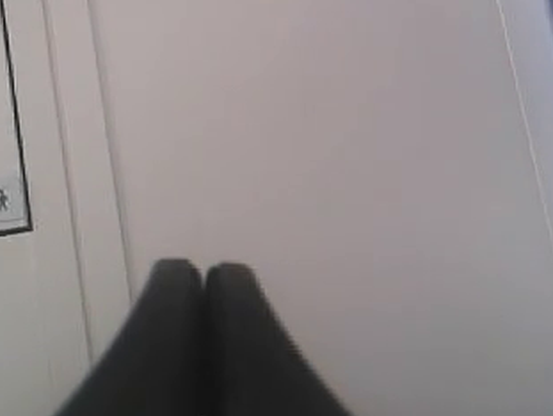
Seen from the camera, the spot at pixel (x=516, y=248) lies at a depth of 45.3 in.
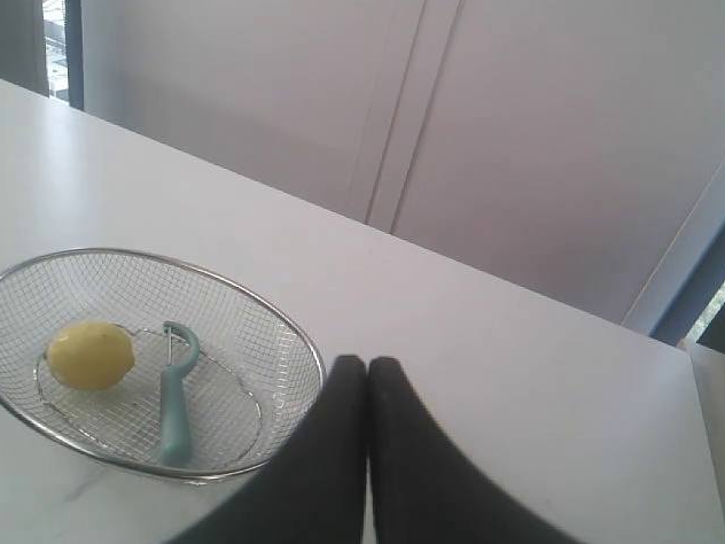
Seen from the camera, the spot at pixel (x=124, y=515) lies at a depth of 16.7 in.
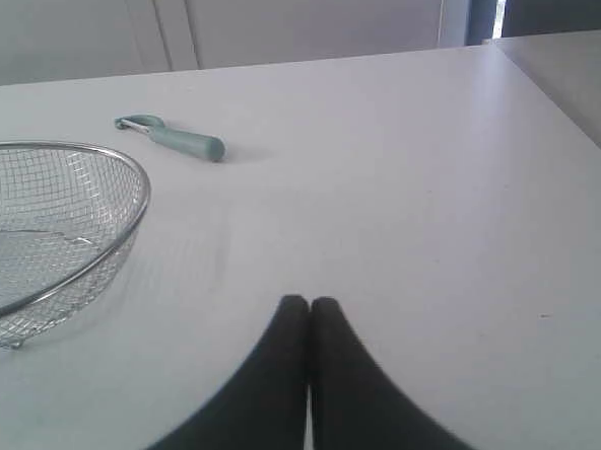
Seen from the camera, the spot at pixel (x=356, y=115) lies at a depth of 21.6 in.
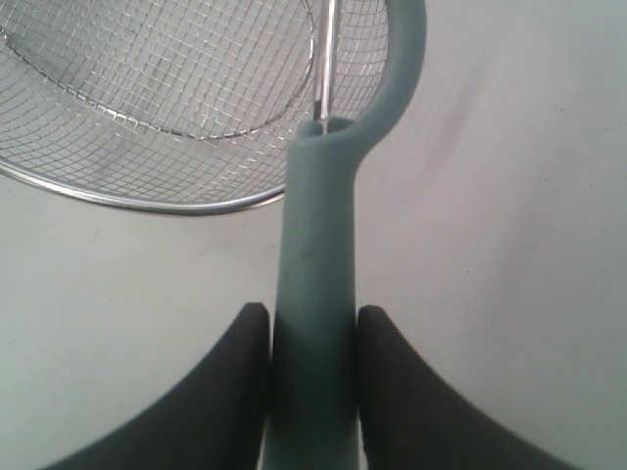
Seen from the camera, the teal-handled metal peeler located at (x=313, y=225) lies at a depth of 4.4 in.
